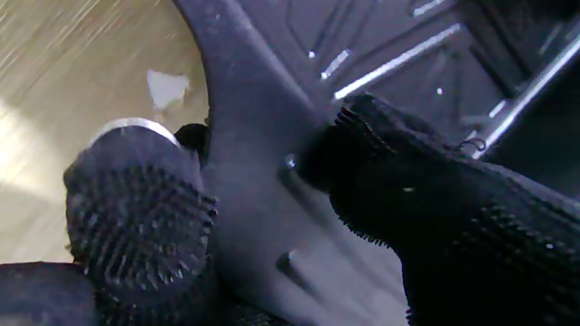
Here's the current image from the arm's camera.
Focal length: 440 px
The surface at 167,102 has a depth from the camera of 13.7 cm.
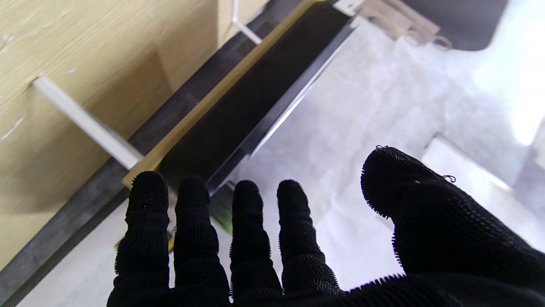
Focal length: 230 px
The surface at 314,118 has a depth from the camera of 55.9 cm.
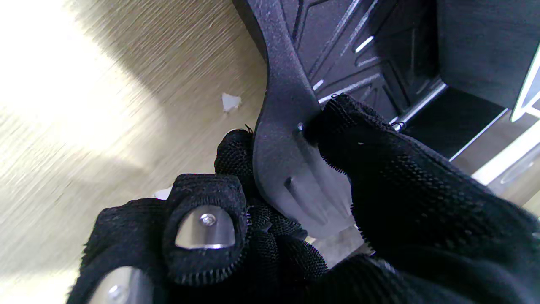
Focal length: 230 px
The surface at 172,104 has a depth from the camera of 12.5 cm.
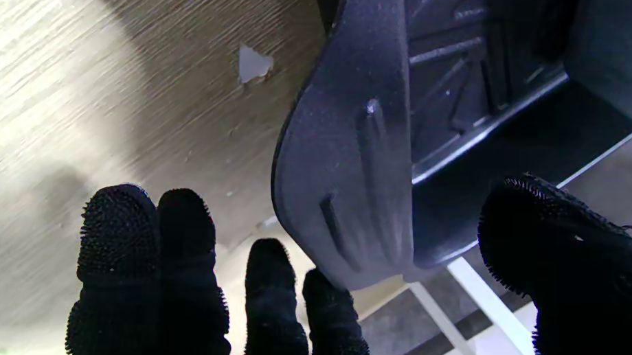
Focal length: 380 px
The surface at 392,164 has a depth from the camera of 9.5 cm.
